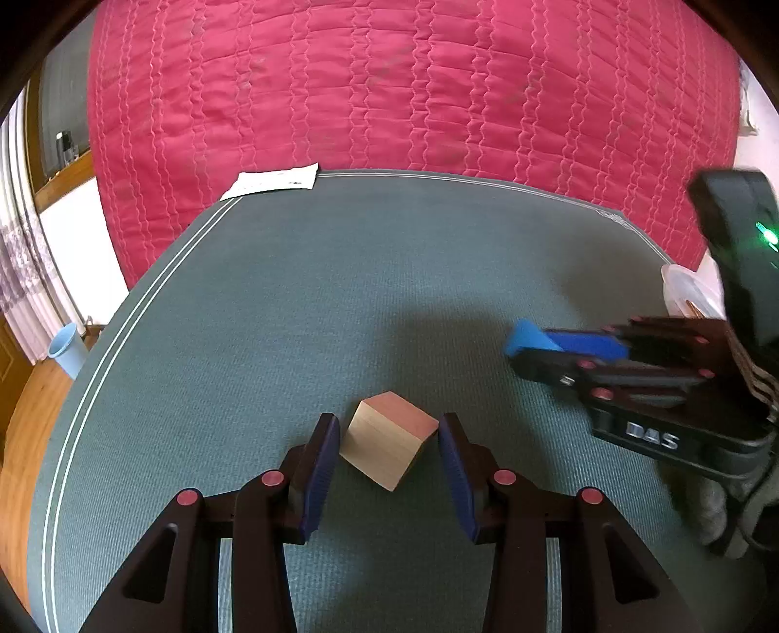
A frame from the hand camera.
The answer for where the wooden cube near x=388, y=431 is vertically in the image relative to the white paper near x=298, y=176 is down.
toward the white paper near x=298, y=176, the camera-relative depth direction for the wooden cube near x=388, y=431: farther
